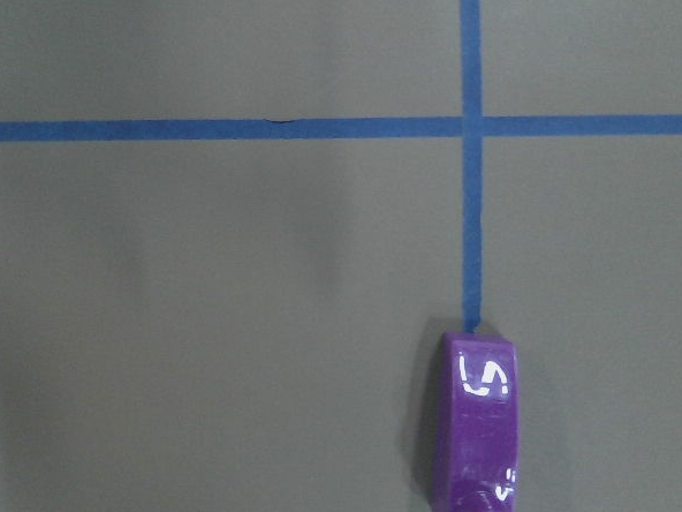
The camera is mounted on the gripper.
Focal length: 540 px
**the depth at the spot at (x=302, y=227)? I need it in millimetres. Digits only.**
277

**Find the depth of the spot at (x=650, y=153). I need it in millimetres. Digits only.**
273

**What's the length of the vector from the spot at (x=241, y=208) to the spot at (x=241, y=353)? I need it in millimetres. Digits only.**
76

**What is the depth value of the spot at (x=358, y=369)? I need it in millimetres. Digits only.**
280

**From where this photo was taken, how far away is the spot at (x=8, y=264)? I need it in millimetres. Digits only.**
279

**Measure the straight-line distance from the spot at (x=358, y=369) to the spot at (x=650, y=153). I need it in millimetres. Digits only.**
185

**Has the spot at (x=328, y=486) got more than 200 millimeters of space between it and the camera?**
Yes

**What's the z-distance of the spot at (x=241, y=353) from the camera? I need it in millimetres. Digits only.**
281

